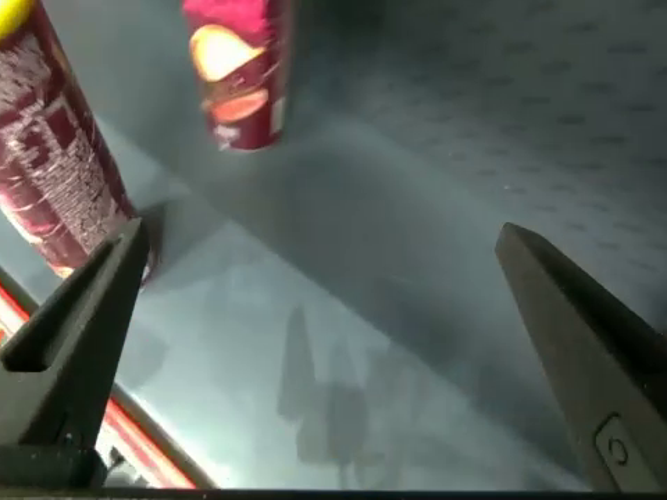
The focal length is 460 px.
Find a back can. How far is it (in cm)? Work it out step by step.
Location: (238, 70)
Opposite edges: (198, 75), (288, 75)
Apparent size = 288 − 198 = 90 px
Actual size ≈ 6.8 cm
Depth = focal length × actual size / apparent size = 460 × 6.8 / 90 = 34.8 cm
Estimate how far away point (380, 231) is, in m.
0.365
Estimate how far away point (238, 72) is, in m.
0.324
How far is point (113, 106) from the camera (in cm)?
41.4
